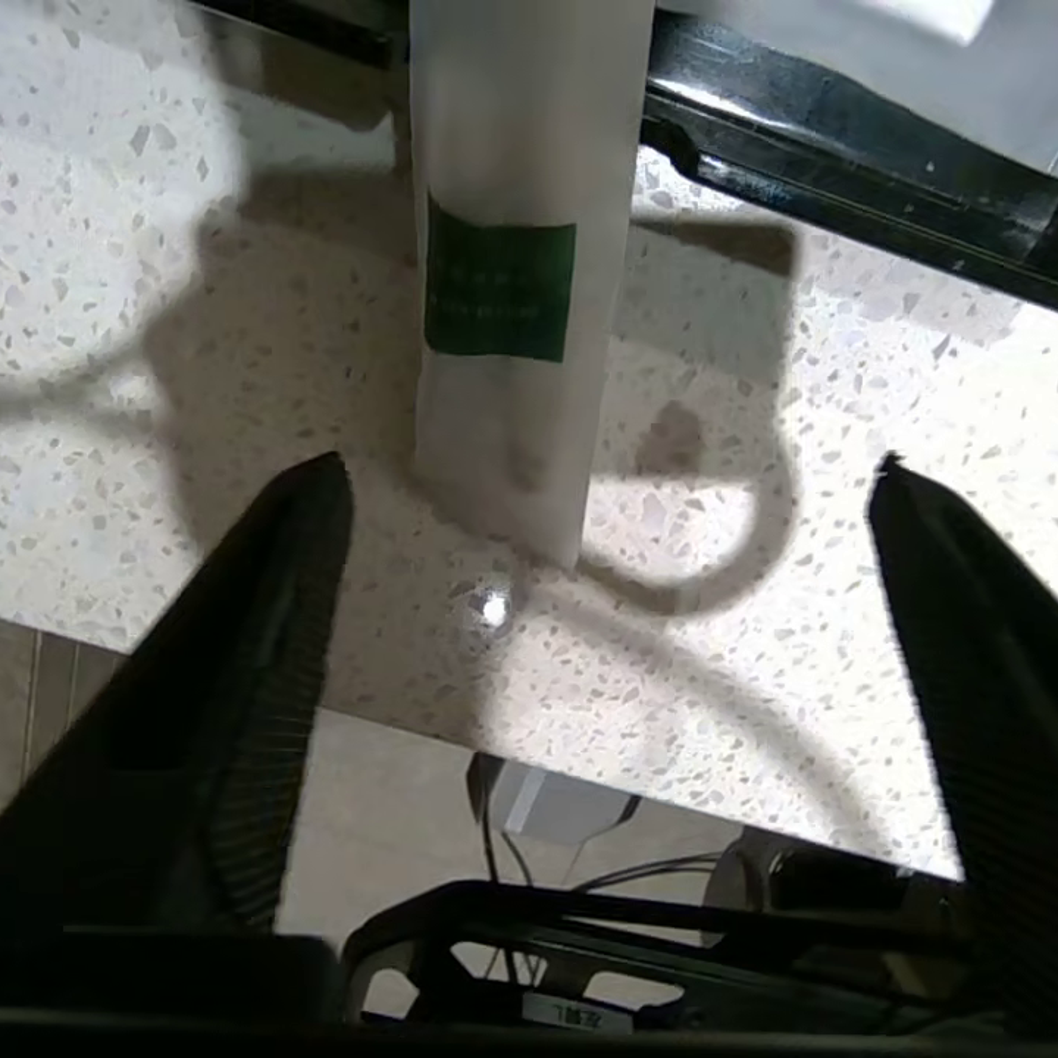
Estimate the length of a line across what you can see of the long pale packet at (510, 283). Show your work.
Actual size ≈ 3.2 cm
Edges: (422, 283), (617, 283)
Size in pixels = 617 - 422 = 195 px
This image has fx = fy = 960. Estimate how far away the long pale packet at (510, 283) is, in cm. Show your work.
Distance = focal length · actual size / size in pixels = 960 · 3.2 / 195 = 15.8 cm
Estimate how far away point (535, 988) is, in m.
0.334
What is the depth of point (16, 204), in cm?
18.9
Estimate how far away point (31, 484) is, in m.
0.219
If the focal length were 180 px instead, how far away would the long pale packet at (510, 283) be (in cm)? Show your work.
Distance = focal length · actual size / size in pixels = 180 · 3.2 / 195 = 3.0 cm
